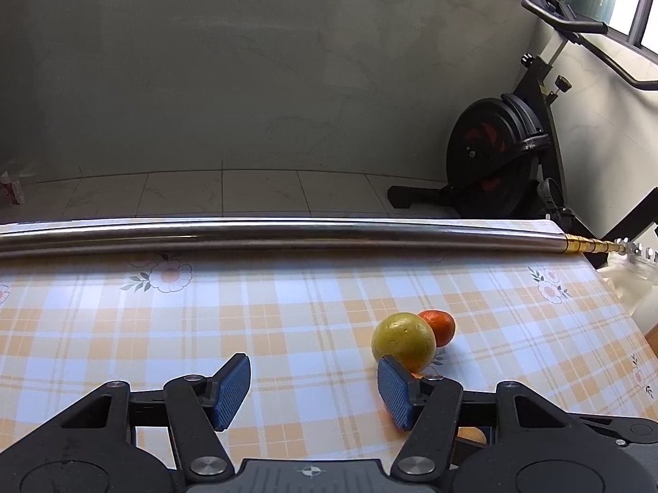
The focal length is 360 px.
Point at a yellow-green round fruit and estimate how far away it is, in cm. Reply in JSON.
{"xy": [404, 337], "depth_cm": 23.6}
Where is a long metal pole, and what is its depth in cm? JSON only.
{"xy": [204, 234], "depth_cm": 30.7}
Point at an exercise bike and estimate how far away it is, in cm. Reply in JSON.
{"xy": [503, 164], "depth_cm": 99.8}
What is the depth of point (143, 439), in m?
0.193
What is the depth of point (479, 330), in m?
0.307
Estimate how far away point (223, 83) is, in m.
1.062
